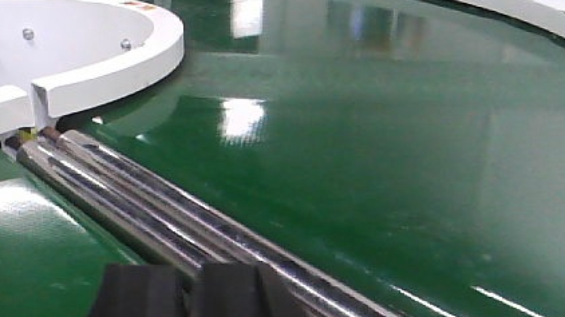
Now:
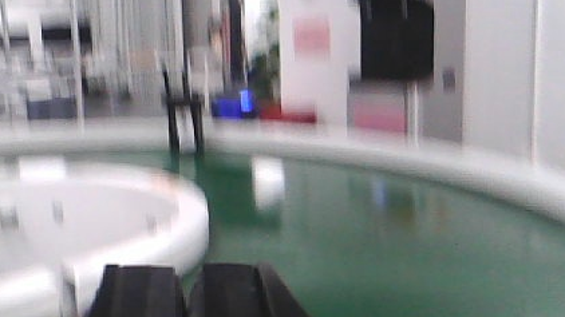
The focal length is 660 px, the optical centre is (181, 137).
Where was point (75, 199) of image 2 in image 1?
[46, 22]
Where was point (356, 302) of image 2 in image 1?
[329, 110]
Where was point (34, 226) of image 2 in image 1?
[5, 49]
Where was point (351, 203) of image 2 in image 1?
[329, 23]
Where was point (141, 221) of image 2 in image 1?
[114, 42]
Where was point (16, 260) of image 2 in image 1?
out of view
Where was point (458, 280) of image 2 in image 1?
[431, 89]
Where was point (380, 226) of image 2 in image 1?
[357, 43]
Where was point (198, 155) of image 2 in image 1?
out of view
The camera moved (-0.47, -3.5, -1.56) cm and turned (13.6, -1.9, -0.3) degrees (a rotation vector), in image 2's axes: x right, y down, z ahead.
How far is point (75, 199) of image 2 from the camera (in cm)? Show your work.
Same point in image 1: (46, 22)
Lens distortion: small
With the camera's turn undone = (46, 22) rotated by (-13.6, 1.9, 0.3) degrees = (71, 179)
Parallax in y = 179 - 199 = -20 px
Pixels from centre = 179 - 137 = 42 px
Depth = (focal length * move down - pixels from centre * move ahead) / parallax = (660 * (-3.5) - 42 * (-1.56)) / (-20) = (-2310 - (-65.52)) / (-20) = -2244.48 / (-20) = 112.2 cm
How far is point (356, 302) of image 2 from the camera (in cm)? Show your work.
Same point in image 1: (329, 110)
Lens distortion: small
With the camera's turn undone = (329, 110) rotated by (-13.6, 1.9, 0.3) degrees = (355, 270)
Parallax in y = 270 - 302 = -32 px
Pixels from centre = 270 - 137 = 133 px
Depth = (focal length * move down - pixels from centre * move ahead) / parallax = (660 * (-3.5) - 133 * (-1.56)) / (-32) = (-2310 - (-207.48)) / (-32) = -2102.52 / (-32) = 65.7 cm
